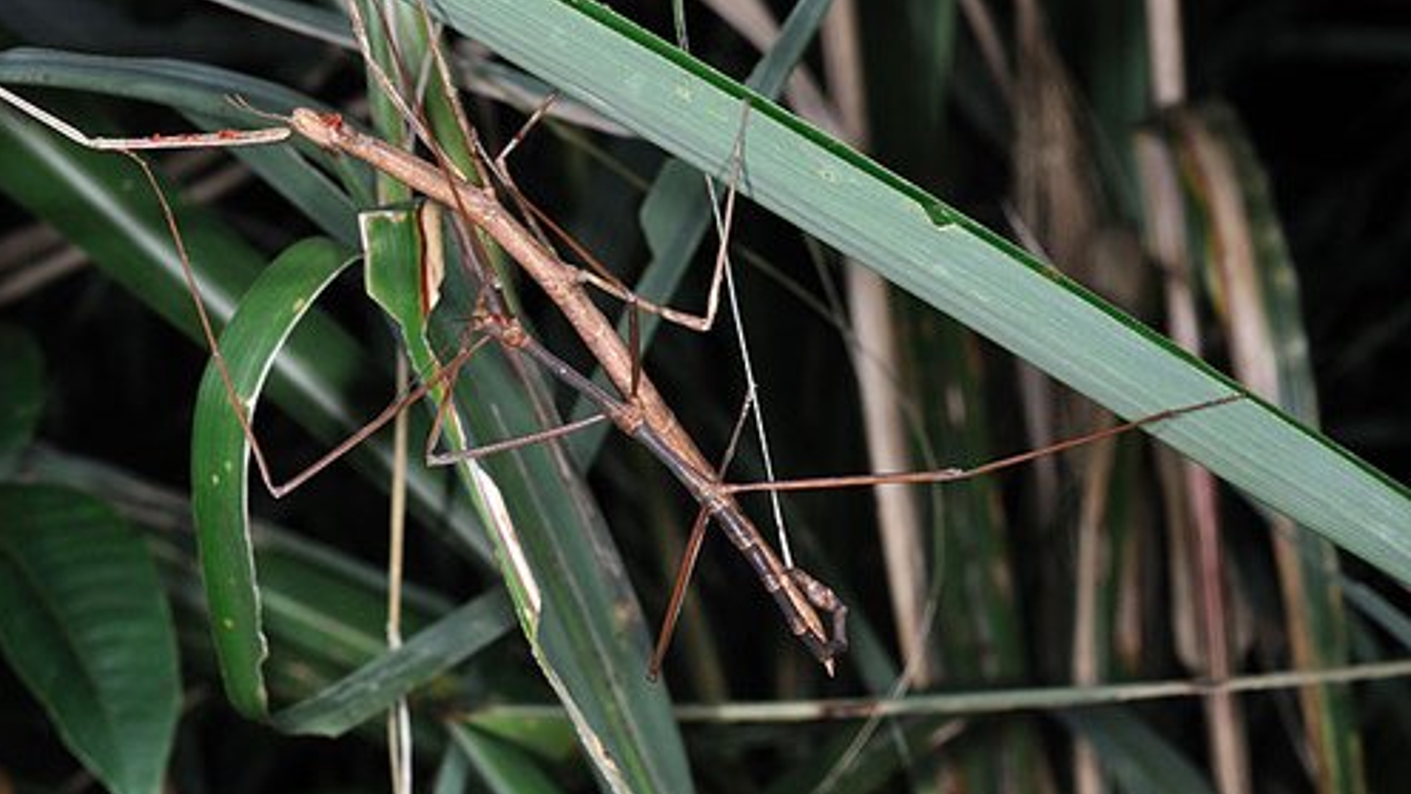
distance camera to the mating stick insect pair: 34.0 cm
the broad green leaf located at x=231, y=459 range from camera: 32.1 cm
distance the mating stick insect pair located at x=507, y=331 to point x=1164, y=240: 16.5 cm
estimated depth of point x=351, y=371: 38.5 cm
